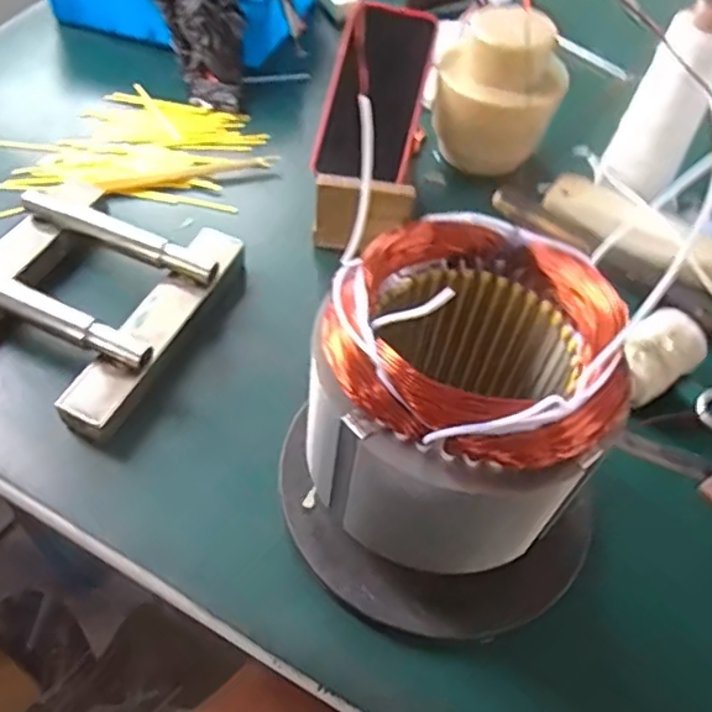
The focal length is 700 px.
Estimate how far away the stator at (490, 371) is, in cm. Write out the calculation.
Endpoints: (465, 211), (465, 575)
True size ≈ 20.3 cm
Apparent size = 575 - 211 = 364 px
Distance = focal length × true size / apparent size = 700 × 20.3 / 364 = 39.0 cm
